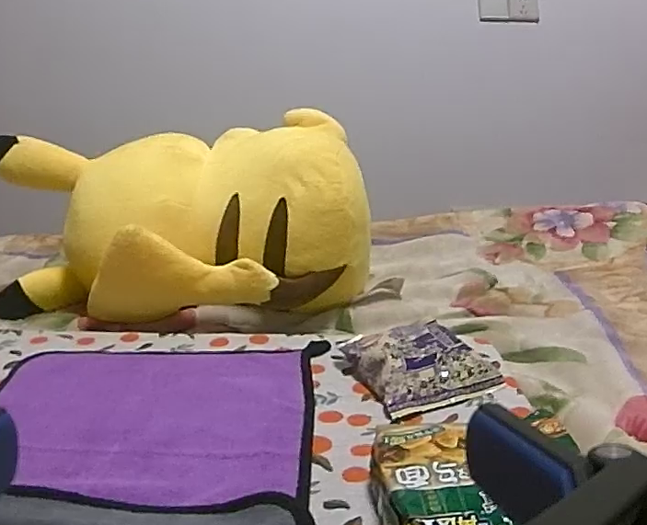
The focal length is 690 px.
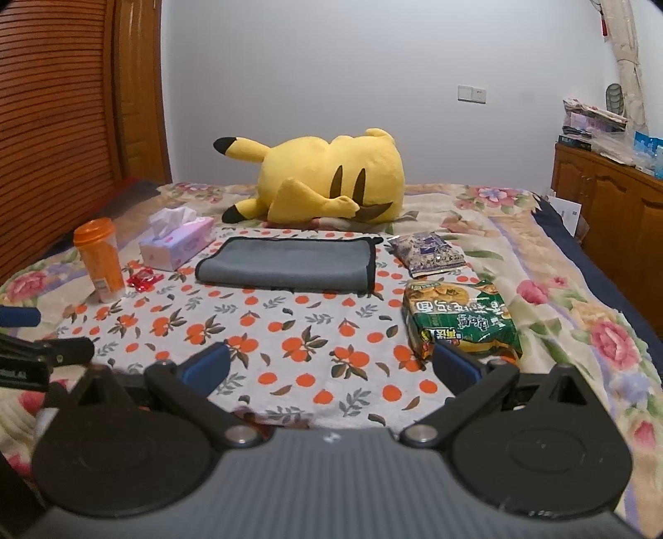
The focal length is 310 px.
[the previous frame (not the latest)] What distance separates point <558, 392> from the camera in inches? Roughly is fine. 24 in
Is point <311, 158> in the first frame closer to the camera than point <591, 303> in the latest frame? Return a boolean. false
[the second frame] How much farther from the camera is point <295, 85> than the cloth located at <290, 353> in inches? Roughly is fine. 48 in
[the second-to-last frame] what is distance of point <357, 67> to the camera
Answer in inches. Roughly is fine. 72 in
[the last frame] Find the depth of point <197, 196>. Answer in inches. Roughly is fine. 40 in
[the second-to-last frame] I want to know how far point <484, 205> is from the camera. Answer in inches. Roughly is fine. 76 in
